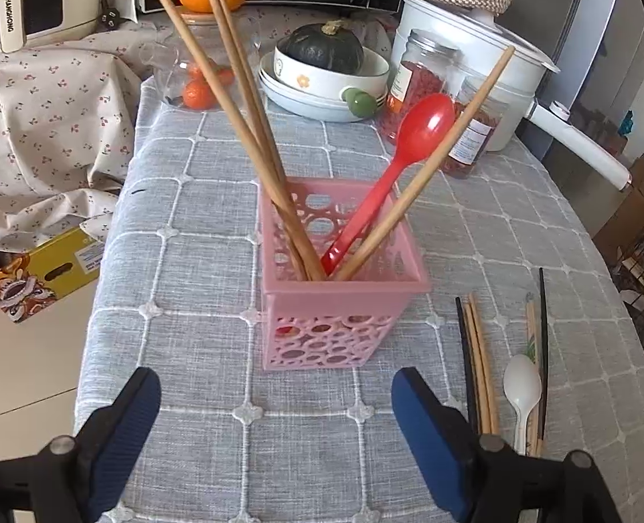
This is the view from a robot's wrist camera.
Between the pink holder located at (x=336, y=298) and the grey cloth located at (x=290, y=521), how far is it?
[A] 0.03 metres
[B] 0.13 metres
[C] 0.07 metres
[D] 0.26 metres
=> [B] 0.13 metres
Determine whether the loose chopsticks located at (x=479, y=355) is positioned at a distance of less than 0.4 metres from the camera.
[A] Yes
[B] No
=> [A] Yes
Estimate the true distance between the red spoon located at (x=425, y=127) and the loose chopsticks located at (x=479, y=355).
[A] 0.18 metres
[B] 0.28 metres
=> [A] 0.18 metres
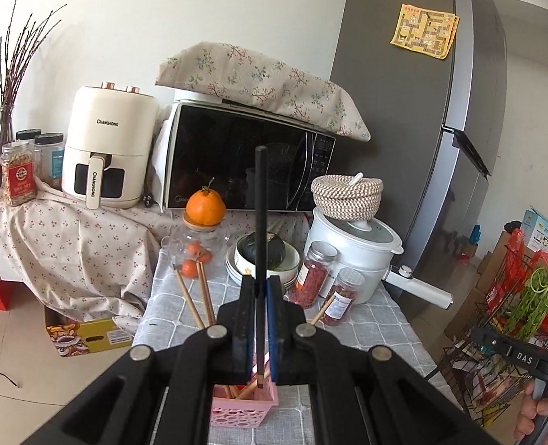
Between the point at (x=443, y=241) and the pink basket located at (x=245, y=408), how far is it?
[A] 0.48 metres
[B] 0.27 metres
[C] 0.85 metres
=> [C] 0.85 metres
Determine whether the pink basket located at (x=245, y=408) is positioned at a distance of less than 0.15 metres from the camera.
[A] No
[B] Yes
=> [A] No
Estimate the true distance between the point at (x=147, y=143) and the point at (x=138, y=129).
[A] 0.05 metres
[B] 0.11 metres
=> [A] 0.05 metres
